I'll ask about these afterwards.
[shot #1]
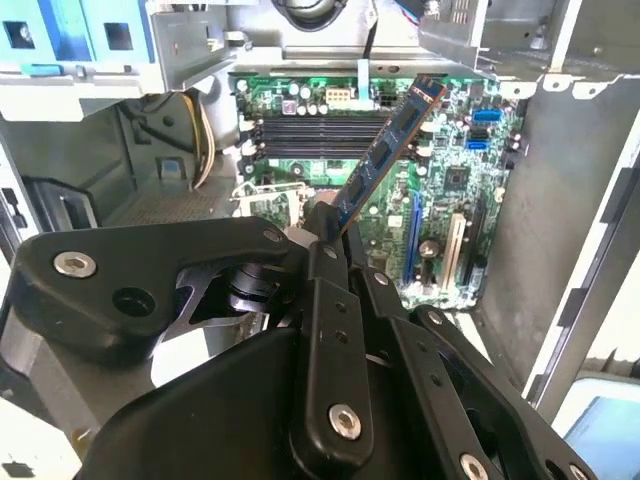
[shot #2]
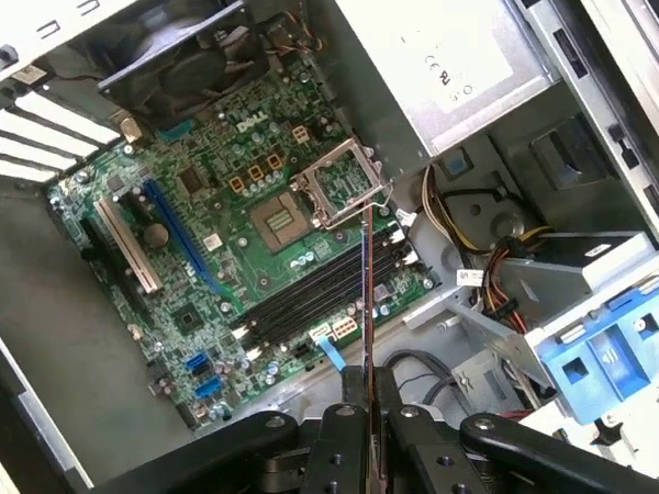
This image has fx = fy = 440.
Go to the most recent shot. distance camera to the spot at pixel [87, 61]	229 mm
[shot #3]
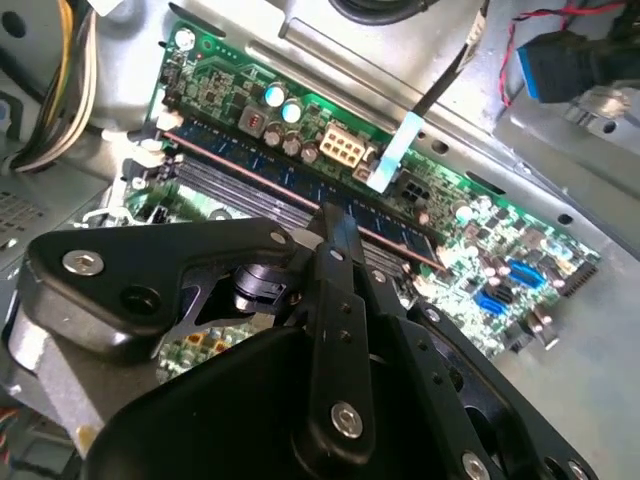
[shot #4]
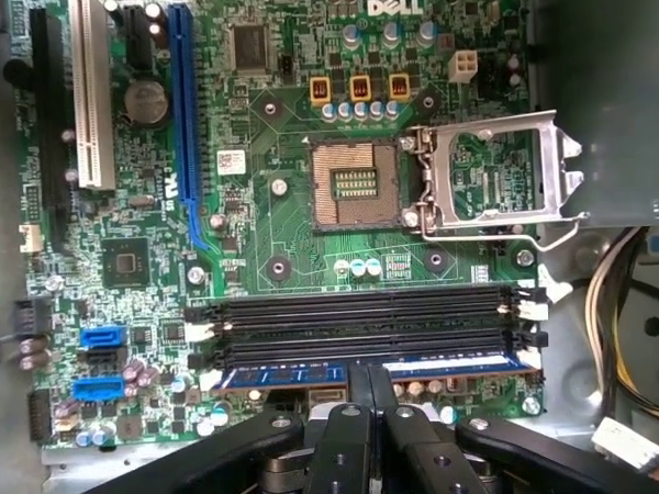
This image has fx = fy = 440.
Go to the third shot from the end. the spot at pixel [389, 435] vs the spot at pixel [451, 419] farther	The spot at pixel [451, 419]
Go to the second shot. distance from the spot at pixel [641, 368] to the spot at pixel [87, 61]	330 mm
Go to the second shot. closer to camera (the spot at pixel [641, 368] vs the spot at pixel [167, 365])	The spot at pixel [641, 368]
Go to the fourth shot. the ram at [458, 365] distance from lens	187 mm
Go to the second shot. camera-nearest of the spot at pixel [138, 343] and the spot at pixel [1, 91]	The spot at pixel [1, 91]
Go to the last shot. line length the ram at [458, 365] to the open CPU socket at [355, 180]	95 mm
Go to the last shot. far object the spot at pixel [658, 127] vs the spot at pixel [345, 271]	The spot at pixel [345, 271]
